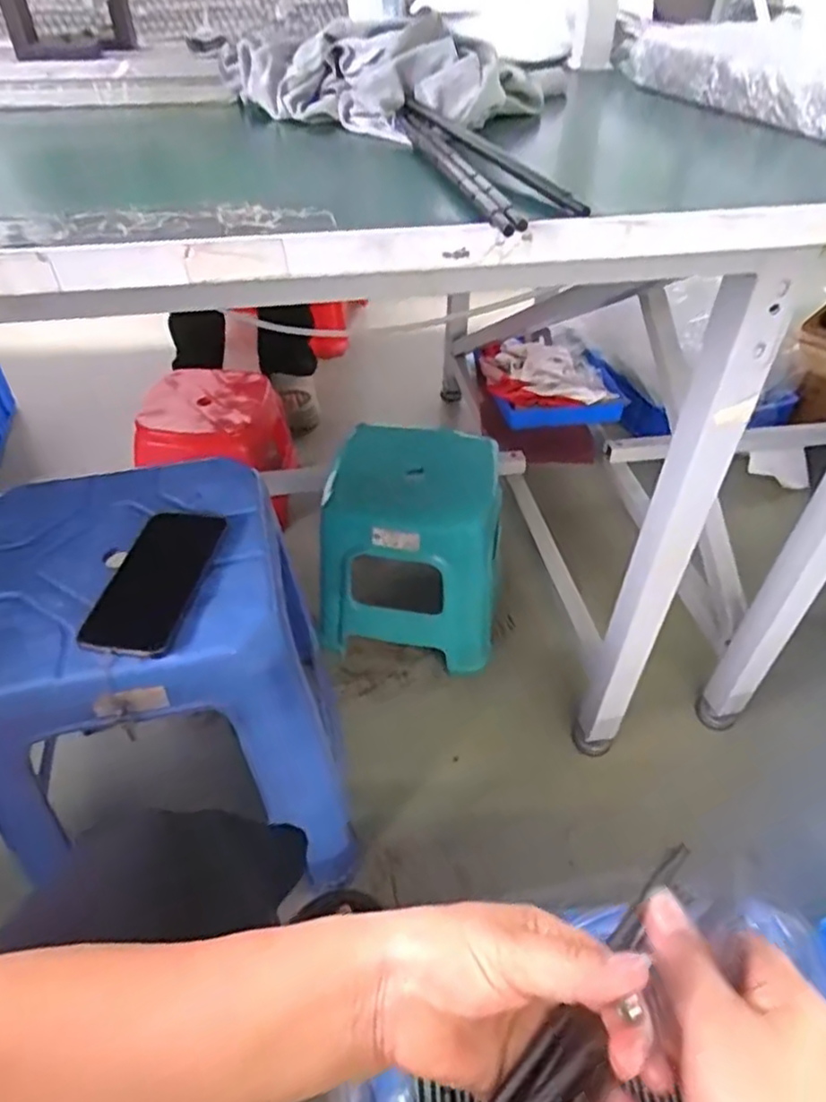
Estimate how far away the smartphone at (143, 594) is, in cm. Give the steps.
Edges: (188, 513), (118, 654)
True span parallel to the image plane ≈ 13.6 cm
Span in the image = √((188 - 118)² + (654 - 513)²) = 157 px
Focal length ≈ 670 px
Distance = focal length · true span / span in the image = 670 · 13.6 / 157 = 58.0 cm
